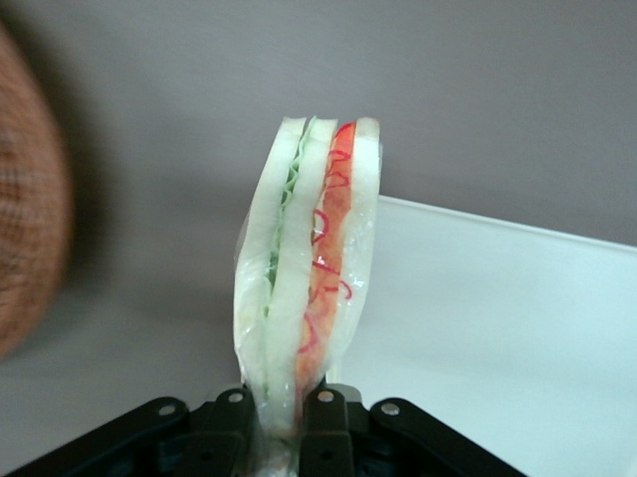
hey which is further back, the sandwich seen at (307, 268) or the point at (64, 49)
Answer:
The point at (64, 49) is the more distant one.
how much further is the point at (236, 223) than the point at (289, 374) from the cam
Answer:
Just about 16.7 centimetres.
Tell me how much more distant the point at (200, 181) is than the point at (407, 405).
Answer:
16.8 centimetres more distance.
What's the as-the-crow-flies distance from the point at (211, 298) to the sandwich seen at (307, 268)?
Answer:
I'd say 18.9 centimetres.
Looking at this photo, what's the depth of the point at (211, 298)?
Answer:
About 30.2 centimetres from the camera.
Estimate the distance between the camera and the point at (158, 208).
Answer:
Around 28.1 centimetres.
